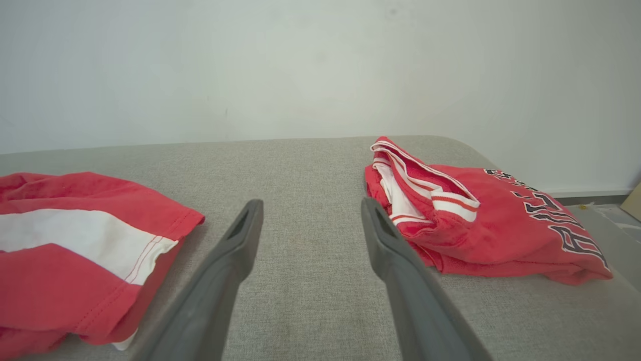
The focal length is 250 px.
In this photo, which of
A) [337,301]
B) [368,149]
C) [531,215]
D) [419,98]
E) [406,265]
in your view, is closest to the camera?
[406,265]

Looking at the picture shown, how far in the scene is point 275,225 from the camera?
0.819 feet

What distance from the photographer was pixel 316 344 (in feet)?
0.552

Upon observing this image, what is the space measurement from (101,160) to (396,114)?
60.1cm

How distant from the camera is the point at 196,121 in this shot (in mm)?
599

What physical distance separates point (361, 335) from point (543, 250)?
167mm

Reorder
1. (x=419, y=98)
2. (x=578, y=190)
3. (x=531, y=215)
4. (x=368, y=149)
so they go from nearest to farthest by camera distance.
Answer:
(x=531, y=215), (x=368, y=149), (x=419, y=98), (x=578, y=190)

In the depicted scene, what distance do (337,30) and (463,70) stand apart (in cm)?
30.5

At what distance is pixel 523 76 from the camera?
563 millimetres

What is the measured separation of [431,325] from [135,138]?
77.3 cm

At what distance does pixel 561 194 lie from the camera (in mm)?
751

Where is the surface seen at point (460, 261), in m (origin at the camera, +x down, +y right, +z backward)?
(0.051, 0.114, -0.196)

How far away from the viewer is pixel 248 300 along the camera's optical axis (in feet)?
0.623

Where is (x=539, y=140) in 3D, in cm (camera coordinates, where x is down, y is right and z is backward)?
(-16.1, 61.2, -65.9)

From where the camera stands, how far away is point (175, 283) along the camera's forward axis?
20.0 cm

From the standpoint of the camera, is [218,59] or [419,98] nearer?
[218,59]

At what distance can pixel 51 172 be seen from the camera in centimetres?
34.0

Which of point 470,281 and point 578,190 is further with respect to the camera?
point 578,190

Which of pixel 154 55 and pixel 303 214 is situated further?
pixel 154 55

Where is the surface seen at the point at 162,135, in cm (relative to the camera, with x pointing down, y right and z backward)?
(-16.1, -40.3, -61.6)

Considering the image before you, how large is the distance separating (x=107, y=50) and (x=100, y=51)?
0.017m

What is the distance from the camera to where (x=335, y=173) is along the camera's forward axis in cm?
33.0

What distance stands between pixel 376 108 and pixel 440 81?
15.7 centimetres
